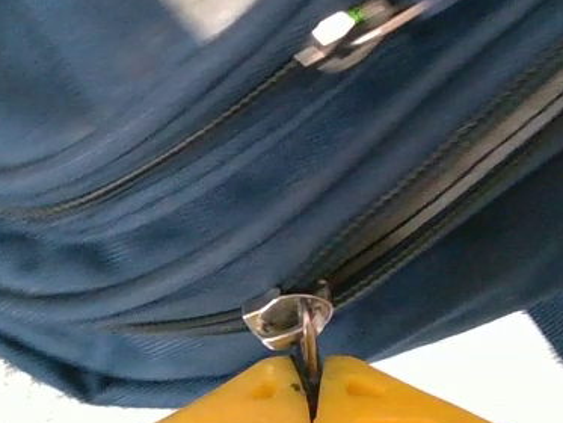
[request] Need depth of the spot at <385, 422> from the camera. Answer in cm. Digits only.
[reply] 7.2
[request] Camera-to-spot at <112, 265> range (cm)? Digits only.
[reply] 10.1
[request] Identify whichever of the spot at <171, 154> and the spot at <243, 355> lies farther from the camera.
[reply] spot at <243, 355>
[request] In this picture, how far from the camera is the spot at <391, 62> (cm)? Digits only.
[reply] 8.1
[request] Would you say the spot at <387, 179> lies more than 22 cm from where the camera is? True or false?
[reply] False
[request] Between the spot at <171, 154> and the spot at <112, 265>, how far is it (cm)? Digits only.
[reply] 2.6
[request] Is the spot at <237, 296> nearer than 6.8 cm to the camera or not? True or false?
[reply] False
